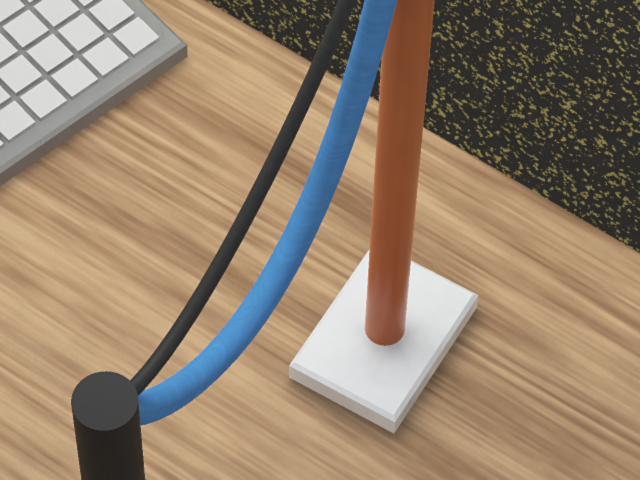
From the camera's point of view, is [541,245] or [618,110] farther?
[618,110]

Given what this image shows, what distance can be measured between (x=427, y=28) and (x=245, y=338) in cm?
13.5

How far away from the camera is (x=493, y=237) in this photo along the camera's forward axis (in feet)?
4.126

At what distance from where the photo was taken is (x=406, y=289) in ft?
3.854

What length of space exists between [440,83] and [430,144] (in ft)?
1.098

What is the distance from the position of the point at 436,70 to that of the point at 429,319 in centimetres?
41.4

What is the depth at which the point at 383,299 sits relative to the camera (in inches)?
46.22

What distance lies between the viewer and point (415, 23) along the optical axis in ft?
3.274

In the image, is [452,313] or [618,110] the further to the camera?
[618,110]

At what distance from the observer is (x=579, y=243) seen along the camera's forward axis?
4.123 feet

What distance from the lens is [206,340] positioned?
1.226 metres

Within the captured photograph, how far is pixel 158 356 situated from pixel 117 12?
408mm

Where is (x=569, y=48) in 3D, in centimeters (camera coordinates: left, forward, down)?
(-14.1, 150.4, -10.8)

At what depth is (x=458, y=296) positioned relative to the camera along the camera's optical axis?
4.013 feet

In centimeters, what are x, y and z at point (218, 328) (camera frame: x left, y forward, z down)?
(4.7, 123.0, 4.1)

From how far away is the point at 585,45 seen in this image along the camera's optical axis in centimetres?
149.3

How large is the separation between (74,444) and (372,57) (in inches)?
11.86

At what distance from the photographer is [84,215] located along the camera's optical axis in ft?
4.134

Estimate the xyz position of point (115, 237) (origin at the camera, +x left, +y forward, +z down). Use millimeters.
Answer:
(96, 1254, -1)

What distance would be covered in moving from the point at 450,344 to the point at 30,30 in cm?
26.0
